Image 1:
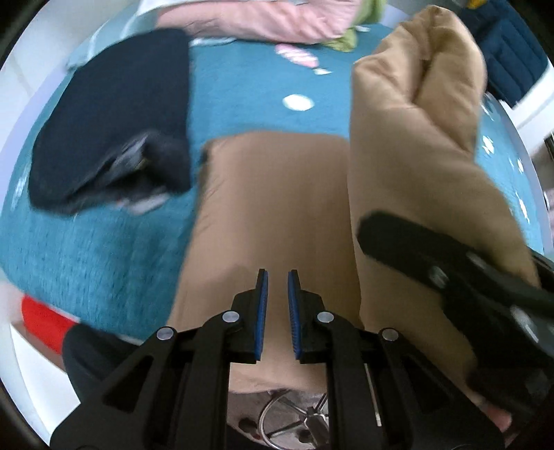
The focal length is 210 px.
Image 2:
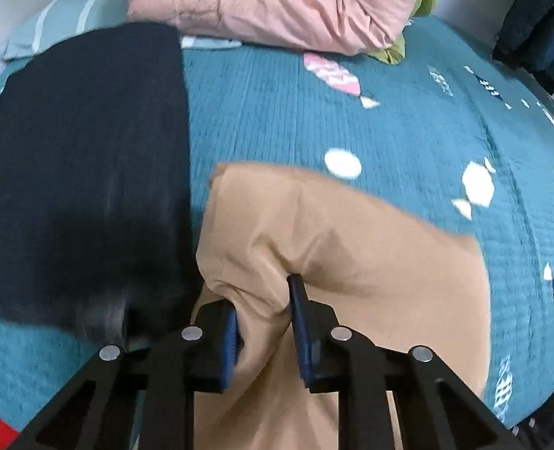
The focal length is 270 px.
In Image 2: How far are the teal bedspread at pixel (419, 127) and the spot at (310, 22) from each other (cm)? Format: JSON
{"result_cm": 22.6}
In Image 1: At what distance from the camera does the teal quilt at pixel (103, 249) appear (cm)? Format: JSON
{"result_cm": 17.7}
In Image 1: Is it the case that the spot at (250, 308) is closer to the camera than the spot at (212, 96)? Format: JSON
{"result": true}
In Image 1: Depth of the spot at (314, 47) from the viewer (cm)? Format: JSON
{"result_cm": 39.0}
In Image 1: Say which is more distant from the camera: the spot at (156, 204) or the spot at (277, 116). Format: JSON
{"result": "spot at (277, 116)"}
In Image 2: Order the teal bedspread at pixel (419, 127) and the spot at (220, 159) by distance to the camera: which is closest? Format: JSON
{"result": "spot at (220, 159)"}
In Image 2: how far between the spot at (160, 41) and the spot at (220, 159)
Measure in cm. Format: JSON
{"result_cm": 15.9}
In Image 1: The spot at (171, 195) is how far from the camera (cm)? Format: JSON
{"result_cm": 21.4}
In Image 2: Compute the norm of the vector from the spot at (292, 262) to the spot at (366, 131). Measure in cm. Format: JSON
{"result_cm": 27.4}
